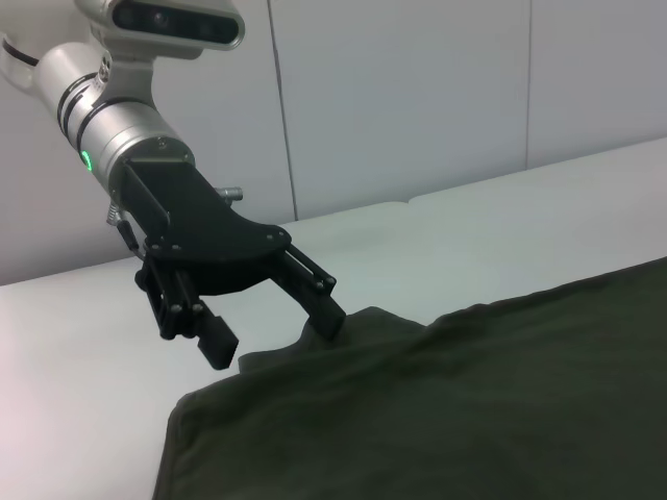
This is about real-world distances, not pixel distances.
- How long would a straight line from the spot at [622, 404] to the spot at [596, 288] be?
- Close to 184 millimeters.
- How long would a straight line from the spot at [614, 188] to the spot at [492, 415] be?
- Close to 551 millimeters.
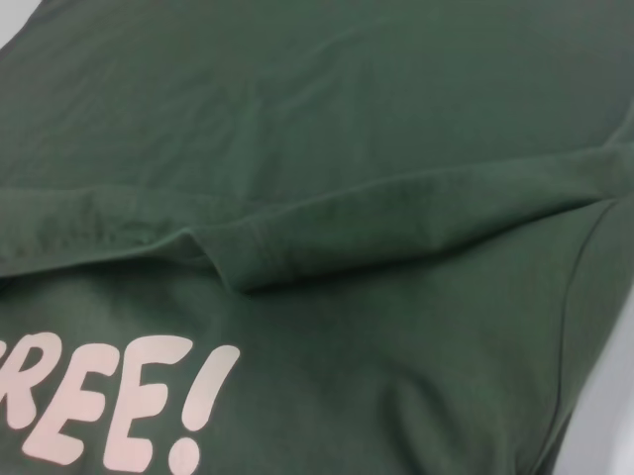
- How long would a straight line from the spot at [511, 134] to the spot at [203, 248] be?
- Close to 170 millimeters.
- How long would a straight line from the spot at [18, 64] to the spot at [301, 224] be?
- Close to 387 millimeters.
